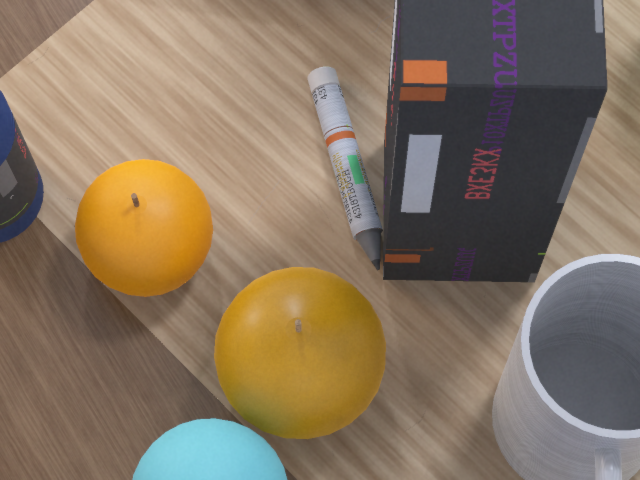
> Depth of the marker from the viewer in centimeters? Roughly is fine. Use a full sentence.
The marker is at a depth of 72 centimetres.
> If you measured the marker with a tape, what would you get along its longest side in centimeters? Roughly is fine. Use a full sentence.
Tip to tip, the marker measures about 10 centimetres.
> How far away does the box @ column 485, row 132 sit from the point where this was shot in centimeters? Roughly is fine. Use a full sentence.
From the look of it, the box @ column 485, row 132 is 56 centimetres from the camera.
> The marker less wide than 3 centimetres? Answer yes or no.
yes
